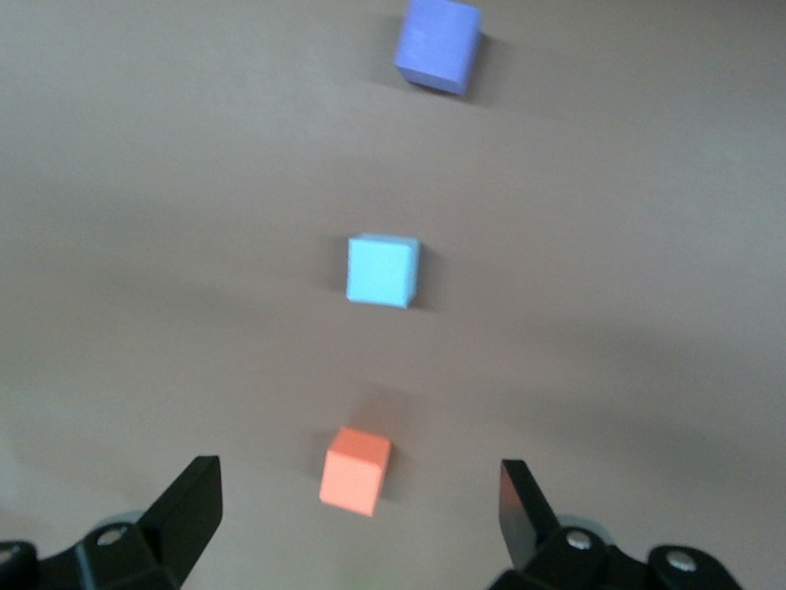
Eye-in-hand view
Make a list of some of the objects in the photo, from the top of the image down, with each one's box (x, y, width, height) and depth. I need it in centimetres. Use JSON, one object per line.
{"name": "light blue cube", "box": [395, 0, 86, 95], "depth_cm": 40.5}
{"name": "light blue cube", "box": [346, 234, 74, 73], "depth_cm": 45.5}
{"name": "orange cube", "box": [319, 428, 73, 88], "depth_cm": 51.8}

